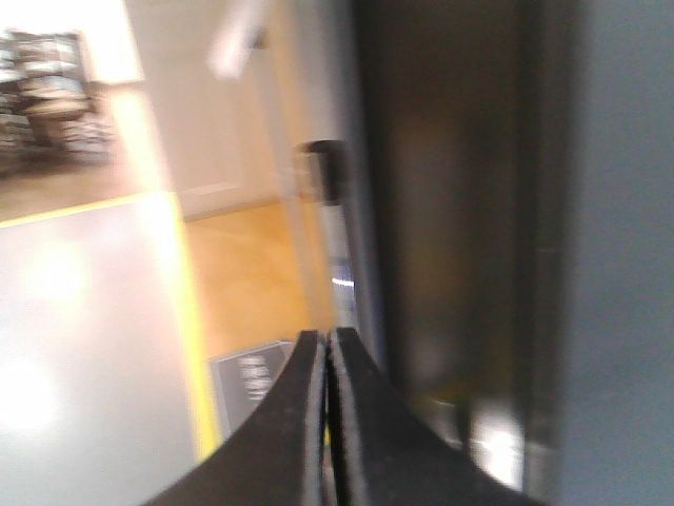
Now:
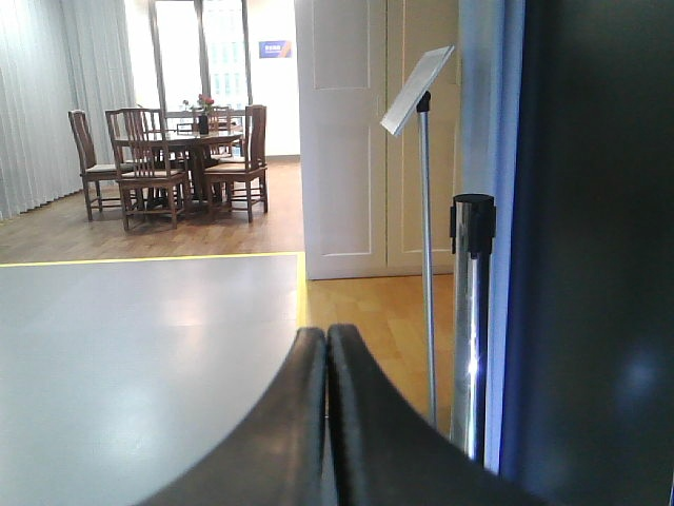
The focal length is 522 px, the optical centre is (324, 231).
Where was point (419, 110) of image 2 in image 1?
[257, 46]
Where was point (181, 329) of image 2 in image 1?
[49, 301]
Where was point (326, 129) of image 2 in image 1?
[167, 57]
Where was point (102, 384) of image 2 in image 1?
out of view
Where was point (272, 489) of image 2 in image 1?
on the gripper
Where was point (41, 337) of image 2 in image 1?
out of view
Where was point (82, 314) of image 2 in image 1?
out of view
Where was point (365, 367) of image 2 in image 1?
on the gripper
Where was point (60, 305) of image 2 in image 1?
out of view
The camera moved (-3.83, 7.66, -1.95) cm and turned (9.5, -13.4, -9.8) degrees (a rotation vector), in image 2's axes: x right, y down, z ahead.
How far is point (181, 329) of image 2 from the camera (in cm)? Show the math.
Match in image 1: (49, 301)
Lens distortion: small
Without the rotation = (49, 301) rotated by (-9.5, 13.4, 9.8) degrees = (170, 346)
Parallax in y = 346 − 329 = 17 px
Pixels from centre = 346 − 231 = 115 px
Depth = (focal length × move down − pixels from centre × move ahead) ÷ parallax = (522 × 7.66 − 115 × (-1.95)) ÷ 17 = (3998.52 − (-224.25)) ÷ 17 = 4222.77 ÷ 17 = 248.4 cm
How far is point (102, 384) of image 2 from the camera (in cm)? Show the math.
Match in image 1: out of view, so can't triangulate
Depth by eye ≈ 203.3 cm
